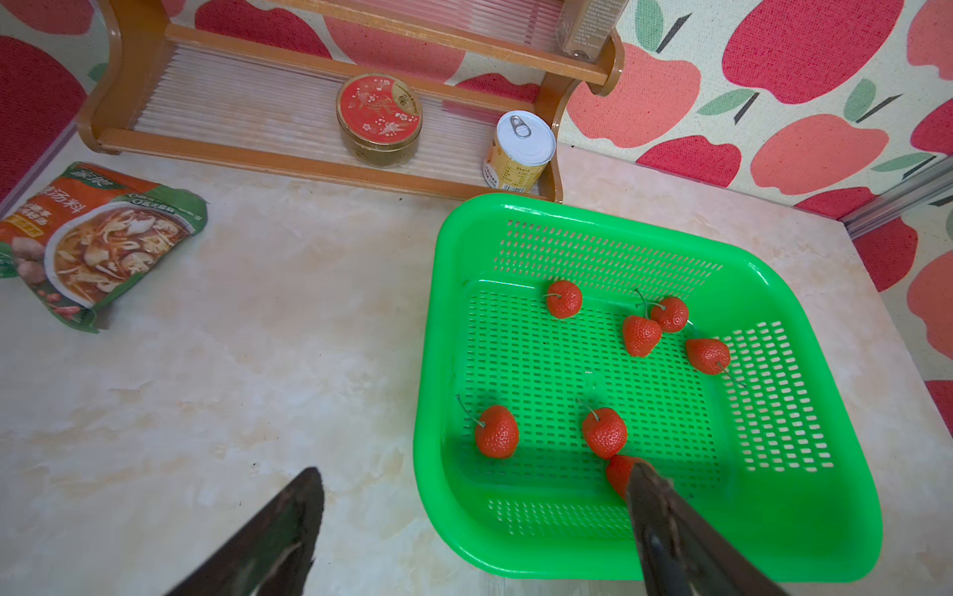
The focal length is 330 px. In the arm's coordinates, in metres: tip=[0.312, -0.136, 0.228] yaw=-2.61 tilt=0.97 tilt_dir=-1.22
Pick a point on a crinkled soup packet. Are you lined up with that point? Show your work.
Crinkled soup packet: at (91, 234)
Going straight down, the gripper lands at: (421, 479)
Offset right in the picture ≈ -0.282 m
Offset up in the picture ≈ 0.174 m
Picture right, in the arm's axes = (cos(yaw), sin(yaw)) = (cos(-2.61), sin(-2.61)) = (-0.862, -0.507)
Picture up, in the arm's axes = (-sin(yaw), cos(yaw)) = (0.507, -0.862)
Move = offset right · picture right + offset up · picture up = -0.282 · (-0.862, -0.507) + 0.174 · (0.507, -0.862) = (0.331, -0.007) m
Goal = tip + move = (0.312, -0.136) + (0.331, -0.007) = (0.643, -0.143) m
Distance to move = √(0.331² + (-0.007)²) = 0.331 m
Lined up (within 0.02 m)? 0.331 ≥ 0.02, so no
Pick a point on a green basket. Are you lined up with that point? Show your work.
Green basket: at (756, 450)
Going straight down, the gripper lands at: (421, 479)
Offset right in the picture ≈ 0.336 m
Offset up in the picture ≈ 0.021 m
Picture right, in the arm's axes = (cos(yaw), sin(yaw)) = (cos(-2.61), sin(-2.61)) = (-0.862, -0.507)
Picture up, in the arm's axes = (-sin(yaw), cos(yaw)) = (0.507, -0.862)
Move = offset right · picture right + offset up · picture up = 0.336 · (-0.862, -0.507) + 0.021 · (0.507, -0.862) = (-0.279, -0.188) m
Goal = tip + move = (0.312, -0.136) + (-0.279, -0.188) = (0.033, -0.324) m
Distance to move = √((-0.279)² + (-0.188)²) = 0.336 m
Lined up (within 0.02 m)? 0.336 ≥ 0.02, so no
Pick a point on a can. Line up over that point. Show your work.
Can: at (521, 154)
Going straight down, the gripper lands at: (421, 479)
Offset right in the picture ≈ 0.099 m
Offset up in the picture ≈ 0.310 m
Picture right, in the arm's axes = (cos(yaw), sin(yaw)) = (cos(-2.61), sin(-2.61)) = (-0.862, -0.507)
Picture up, in the arm's axes = (-sin(yaw), cos(yaw)) = (0.507, -0.862)
Move = offset right · picture right + offset up · picture up = 0.099 · (-0.862, -0.507) + 0.310 · (0.507, -0.862) = (0.072, -0.317) m
Goal = tip + move = (0.312, -0.136) + (0.072, -0.317) = (0.384, -0.453) m
Distance to move = √(0.072² + (-0.317)²) = 0.325 m
Lined up before moving (within 0.02 m)? 0.325 ≥ 0.02, so no
